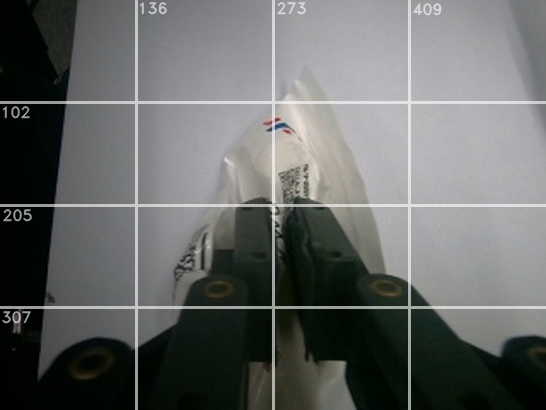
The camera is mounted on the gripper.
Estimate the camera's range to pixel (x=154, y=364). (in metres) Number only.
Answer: 0.059
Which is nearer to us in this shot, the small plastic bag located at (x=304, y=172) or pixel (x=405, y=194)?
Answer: small plastic bag located at (x=304, y=172)
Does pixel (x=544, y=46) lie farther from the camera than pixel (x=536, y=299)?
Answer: Yes
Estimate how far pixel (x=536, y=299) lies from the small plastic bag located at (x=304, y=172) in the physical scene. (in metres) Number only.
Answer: 0.079
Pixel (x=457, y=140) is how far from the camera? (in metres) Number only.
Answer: 0.125
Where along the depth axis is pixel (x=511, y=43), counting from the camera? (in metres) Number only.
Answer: 0.137
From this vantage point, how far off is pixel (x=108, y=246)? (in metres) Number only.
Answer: 0.109
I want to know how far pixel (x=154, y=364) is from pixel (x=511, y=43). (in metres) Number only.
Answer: 0.154
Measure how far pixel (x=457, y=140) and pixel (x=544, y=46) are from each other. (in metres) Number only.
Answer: 0.051
